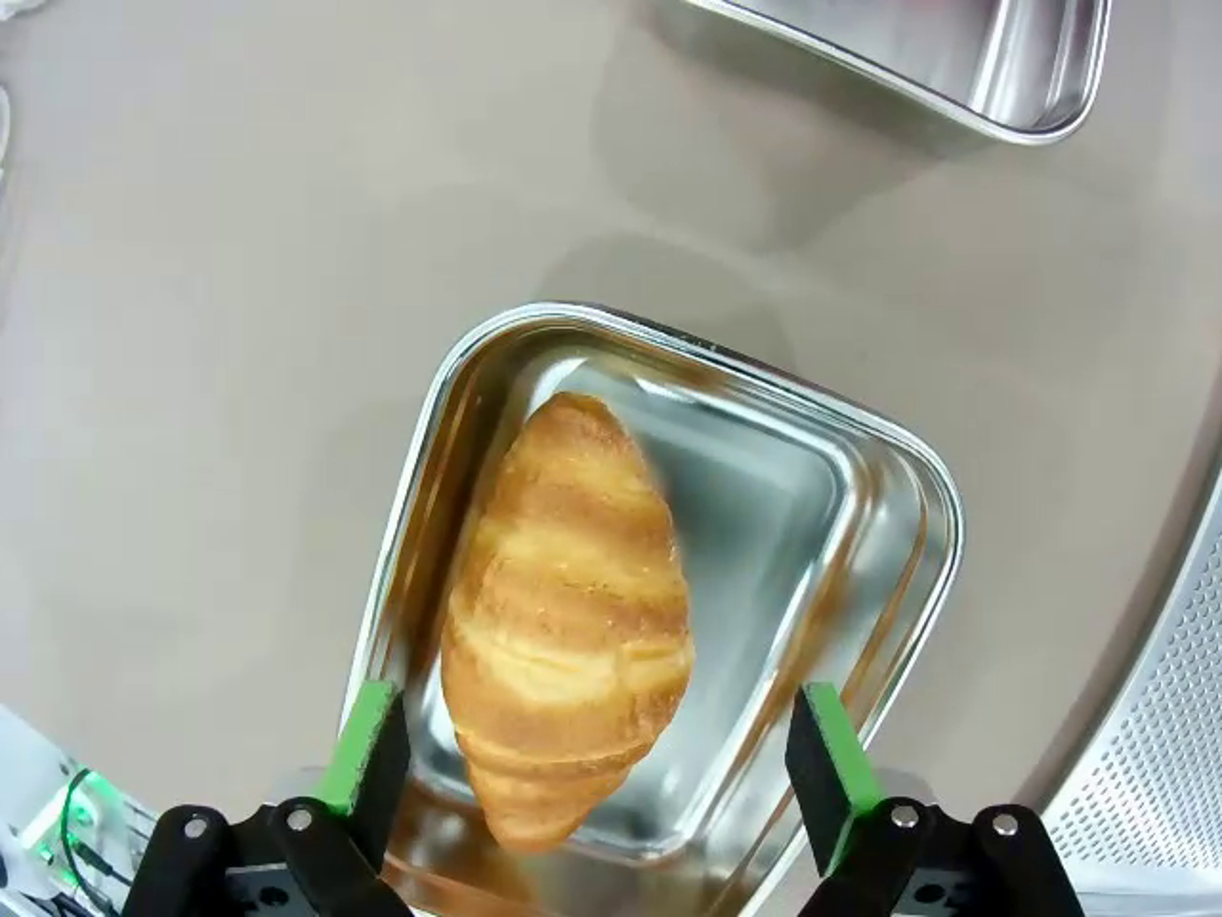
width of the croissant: 2.7 in
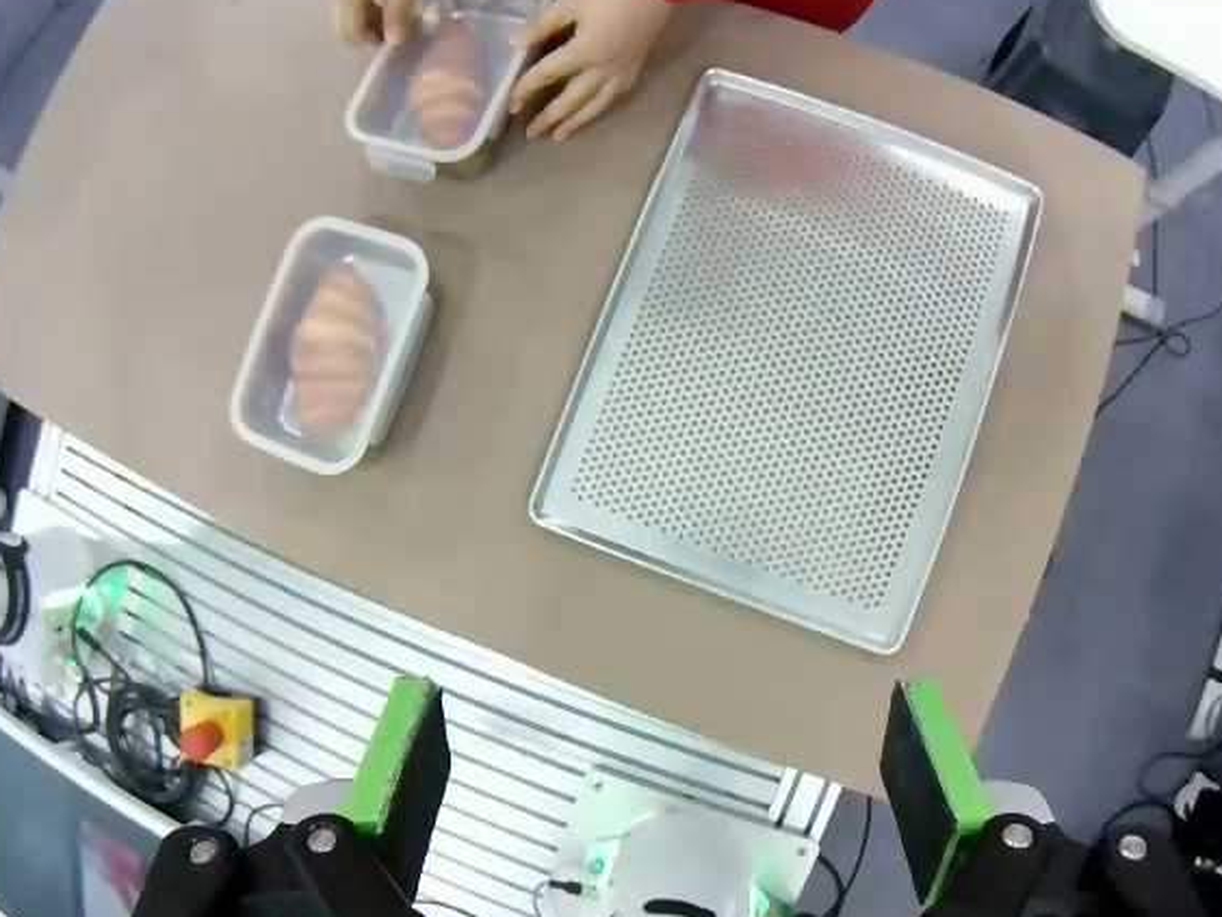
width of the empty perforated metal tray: 12.2 in
